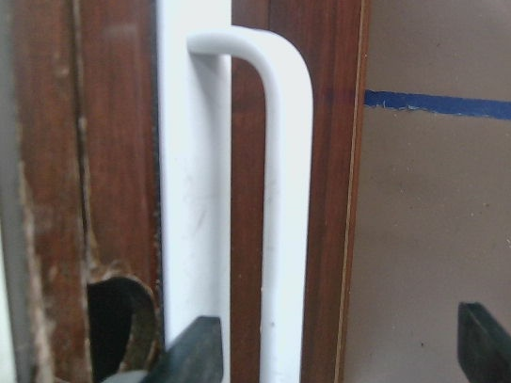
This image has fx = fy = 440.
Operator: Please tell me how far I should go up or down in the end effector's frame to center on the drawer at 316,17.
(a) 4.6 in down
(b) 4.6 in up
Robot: b
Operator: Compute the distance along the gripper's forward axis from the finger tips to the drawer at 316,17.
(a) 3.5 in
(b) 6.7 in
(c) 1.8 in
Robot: c
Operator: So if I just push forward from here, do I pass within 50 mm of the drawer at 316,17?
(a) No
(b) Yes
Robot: a
